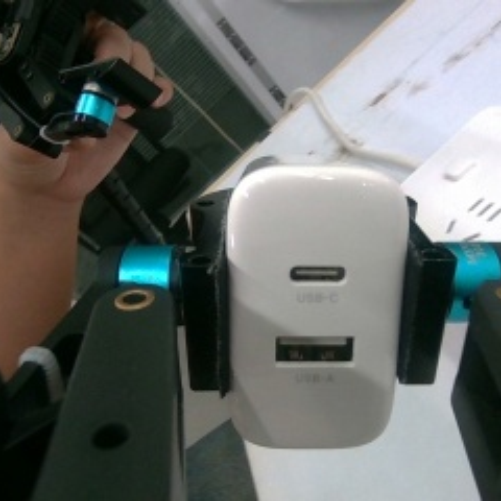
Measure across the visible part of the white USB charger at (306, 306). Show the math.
Physical span ≈ 3.2 cm
Endpoints: (230, 306), (399, 306)
Apparent span = 399 - 230 = 169 px
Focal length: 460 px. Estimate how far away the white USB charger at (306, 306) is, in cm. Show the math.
Distance from the camera = focal length × physical span / apparent span = 460 × 3.2 / 169 = 8.7 cm
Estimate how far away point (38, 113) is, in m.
0.207
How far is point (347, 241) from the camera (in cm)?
8.4
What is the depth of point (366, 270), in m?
0.085
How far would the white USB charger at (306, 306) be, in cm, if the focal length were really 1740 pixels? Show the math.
Distance from the camera = focal length × physical span / apparent span = 1740 × 3.2 / 169 = 32.9 cm
